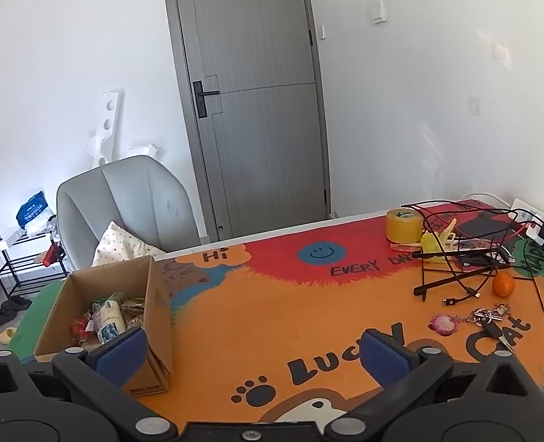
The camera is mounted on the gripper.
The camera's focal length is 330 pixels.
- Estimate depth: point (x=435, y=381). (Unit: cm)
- 6.9 cm
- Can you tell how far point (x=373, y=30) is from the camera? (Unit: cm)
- 122.3 cm
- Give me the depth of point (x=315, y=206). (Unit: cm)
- 233.9 cm
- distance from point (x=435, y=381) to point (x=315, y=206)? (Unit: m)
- 2.290 m
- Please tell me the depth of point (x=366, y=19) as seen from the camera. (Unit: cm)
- 124.6 cm
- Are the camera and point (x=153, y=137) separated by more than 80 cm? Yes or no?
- Yes
